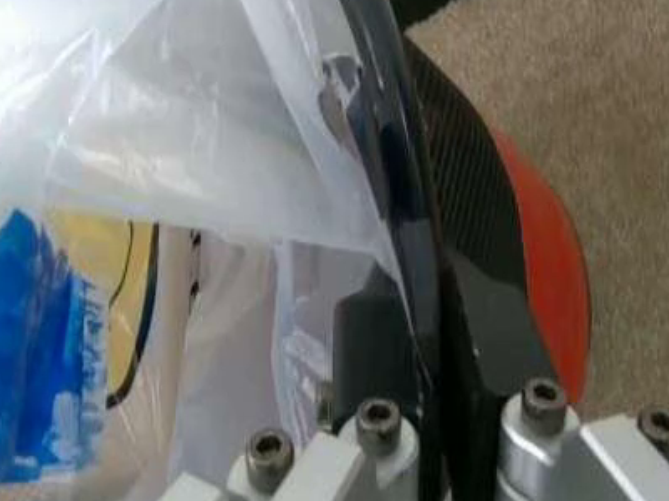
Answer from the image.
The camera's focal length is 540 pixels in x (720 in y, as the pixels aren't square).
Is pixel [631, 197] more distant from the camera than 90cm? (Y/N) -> N
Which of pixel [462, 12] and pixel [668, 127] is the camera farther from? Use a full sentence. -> Of pixel [462, 12] and pixel [668, 127], the more distant from the viewpoint is pixel [462, 12].
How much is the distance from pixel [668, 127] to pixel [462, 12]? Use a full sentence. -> A straight line from pixel [668, 127] to pixel [462, 12] would be 20.3cm long.
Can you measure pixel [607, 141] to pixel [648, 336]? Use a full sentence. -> From pixel [607, 141] to pixel [648, 336] it is 11.4cm.
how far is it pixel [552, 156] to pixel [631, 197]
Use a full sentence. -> The distance of pixel [552, 156] from pixel [631, 197] is about 6.5cm.
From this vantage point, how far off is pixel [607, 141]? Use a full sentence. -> The depth of pixel [607, 141] is 39.8cm.
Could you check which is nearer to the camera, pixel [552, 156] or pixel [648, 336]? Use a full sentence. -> Pixel [552, 156] and pixel [648, 336] differ in depth, and the closer of them is pixel [648, 336].
